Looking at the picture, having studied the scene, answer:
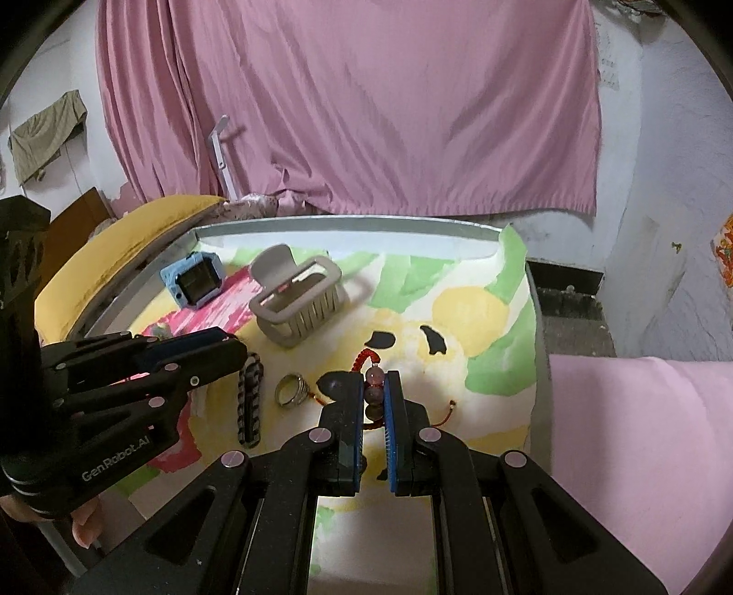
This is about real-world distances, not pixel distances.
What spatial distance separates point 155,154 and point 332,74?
1155 millimetres

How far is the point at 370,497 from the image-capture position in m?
0.104

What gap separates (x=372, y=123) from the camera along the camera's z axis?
86.4 centimetres

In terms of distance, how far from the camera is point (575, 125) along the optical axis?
600mm

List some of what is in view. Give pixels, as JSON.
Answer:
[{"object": "silver ring", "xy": [293, 389]}, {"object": "red-cord bead bracelet", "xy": [374, 380]}, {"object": "black braided band", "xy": [250, 403]}]

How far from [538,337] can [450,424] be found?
0.063 metres

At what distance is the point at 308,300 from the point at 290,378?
1.85 inches

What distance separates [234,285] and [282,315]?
0.114 metres

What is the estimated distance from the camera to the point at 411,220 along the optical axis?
22.2cm

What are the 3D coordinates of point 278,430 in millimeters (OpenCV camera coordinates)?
(-48, 64, 134)

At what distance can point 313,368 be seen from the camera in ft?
0.535

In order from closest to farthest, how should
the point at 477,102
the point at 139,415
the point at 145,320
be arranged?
the point at 139,415 < the point at 145,320 < the point at 477,102

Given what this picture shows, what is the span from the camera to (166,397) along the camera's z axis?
0.287 feet

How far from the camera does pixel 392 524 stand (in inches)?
3.65

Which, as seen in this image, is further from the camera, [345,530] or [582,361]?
[582,361]

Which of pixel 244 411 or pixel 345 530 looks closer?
pixel 345 530

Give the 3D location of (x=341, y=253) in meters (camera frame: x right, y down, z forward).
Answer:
(-0.025, -0.051, 0.250)

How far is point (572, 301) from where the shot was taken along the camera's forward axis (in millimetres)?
1082
